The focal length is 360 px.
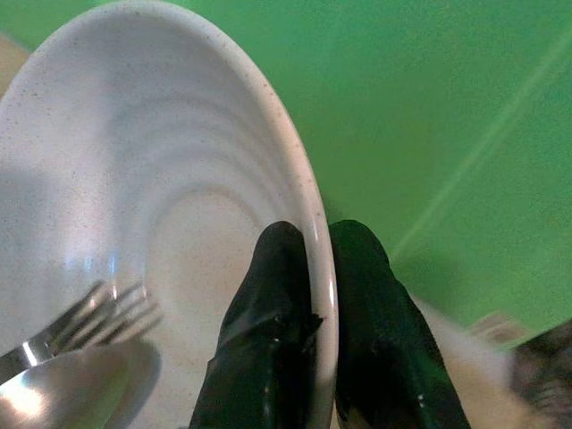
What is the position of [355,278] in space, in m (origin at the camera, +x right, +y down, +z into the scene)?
(0.012, 0.012, 0.065)

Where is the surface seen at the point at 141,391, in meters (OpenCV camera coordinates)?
(-0.054, 0.067, 0.134)

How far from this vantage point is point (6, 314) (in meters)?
0.15

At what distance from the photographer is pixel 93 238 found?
0.15 m

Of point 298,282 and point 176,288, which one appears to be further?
point 176,288

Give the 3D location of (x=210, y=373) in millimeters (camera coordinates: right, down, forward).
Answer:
(-13, 28, 63)

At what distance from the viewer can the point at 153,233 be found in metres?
0.14

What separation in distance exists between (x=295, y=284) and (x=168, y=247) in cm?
8.8

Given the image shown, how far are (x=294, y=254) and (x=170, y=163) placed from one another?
81mm

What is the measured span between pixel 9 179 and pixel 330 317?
0.472ft

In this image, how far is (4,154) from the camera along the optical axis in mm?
137

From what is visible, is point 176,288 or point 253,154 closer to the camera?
point 253,154

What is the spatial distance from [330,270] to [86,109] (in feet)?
0.39

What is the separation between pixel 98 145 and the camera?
142 millimetres

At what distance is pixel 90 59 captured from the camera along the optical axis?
0.12 metres

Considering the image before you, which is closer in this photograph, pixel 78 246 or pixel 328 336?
pixel 328 336

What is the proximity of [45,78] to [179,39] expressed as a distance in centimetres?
6.7

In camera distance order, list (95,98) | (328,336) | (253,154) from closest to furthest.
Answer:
(328,336), (253,154), (95,98)

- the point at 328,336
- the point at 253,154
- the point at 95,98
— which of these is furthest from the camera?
the point at 95,98

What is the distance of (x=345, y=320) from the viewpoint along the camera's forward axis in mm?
62

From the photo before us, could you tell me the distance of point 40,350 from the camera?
5.70 inches

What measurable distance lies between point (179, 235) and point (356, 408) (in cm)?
9.6

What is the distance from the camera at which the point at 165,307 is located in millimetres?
140
